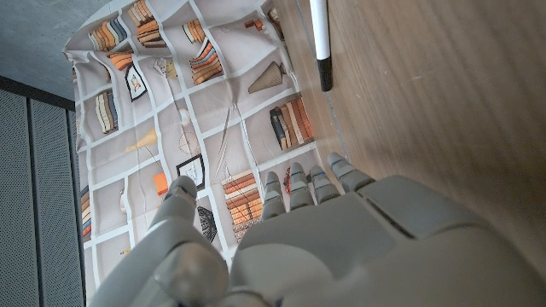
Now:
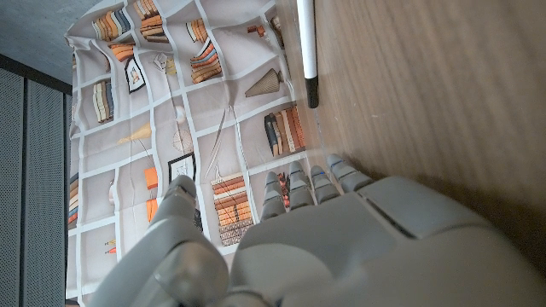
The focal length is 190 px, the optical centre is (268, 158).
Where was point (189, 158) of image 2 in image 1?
[197, 160]
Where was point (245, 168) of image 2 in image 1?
[254, 165]
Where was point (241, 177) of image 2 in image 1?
[250, 175]
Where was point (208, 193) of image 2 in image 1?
[219, 193]
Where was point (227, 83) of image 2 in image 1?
[229, 82]
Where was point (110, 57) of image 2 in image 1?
[109, 67]
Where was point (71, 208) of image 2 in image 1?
[84, 221]
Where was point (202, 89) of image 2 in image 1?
[204, 89]
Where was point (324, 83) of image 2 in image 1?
[339, 61]
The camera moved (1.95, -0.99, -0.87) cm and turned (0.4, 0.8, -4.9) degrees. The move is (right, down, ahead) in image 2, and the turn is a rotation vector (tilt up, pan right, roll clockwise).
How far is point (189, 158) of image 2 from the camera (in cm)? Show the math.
Same point in image 1: (197, 160)
Lens distortion: small
With the camera's turn undone = (197, 160) rotated by (-0.4, -0.8, 4.9) degrees = (194, 155)
Disparity in x = 194 - 189 = 5 px, too small to triangulate
Depth by eye ≈ 63.2 cm
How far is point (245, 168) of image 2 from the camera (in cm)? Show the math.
Same point in image 1: (254, 165)
Lens distortion: small
With the camera's turn undone = (254, 165) rotated by (-0.4, -0.8, 4.9) degrees = (251, 165)
Disparity in x = 251 - 245 = 6 px, too small to triangulate
Depth by eye ≈ 58.3 cm
